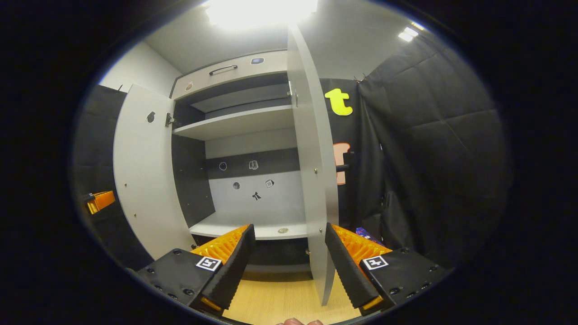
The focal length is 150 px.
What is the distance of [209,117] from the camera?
0.576 m

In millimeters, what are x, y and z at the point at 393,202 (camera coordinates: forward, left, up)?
(825, -752, -300)

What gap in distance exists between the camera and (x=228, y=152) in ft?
2.040

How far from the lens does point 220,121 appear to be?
376 mm

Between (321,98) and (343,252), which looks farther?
(321,98)

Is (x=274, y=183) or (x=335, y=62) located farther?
(x=335, y=62)

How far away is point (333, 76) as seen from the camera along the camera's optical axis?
0.970 meters

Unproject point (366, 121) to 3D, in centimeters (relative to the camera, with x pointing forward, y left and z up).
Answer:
(95.8, -59.1, 38.6)

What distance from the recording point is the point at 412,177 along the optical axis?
0.627 meters

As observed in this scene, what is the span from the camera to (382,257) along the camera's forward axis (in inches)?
2.37

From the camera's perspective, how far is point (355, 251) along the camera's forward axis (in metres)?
0.084

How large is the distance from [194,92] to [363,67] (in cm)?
136.6

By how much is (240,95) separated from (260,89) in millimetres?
84

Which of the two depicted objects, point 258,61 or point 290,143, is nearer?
point 258,61

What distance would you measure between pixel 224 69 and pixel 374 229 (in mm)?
1408

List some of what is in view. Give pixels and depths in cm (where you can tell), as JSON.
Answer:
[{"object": "floor", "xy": [280, 298]}, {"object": "back panel", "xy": [253, 180], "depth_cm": 64.7}]

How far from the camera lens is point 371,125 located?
0.938 m

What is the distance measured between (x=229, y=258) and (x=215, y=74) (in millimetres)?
561
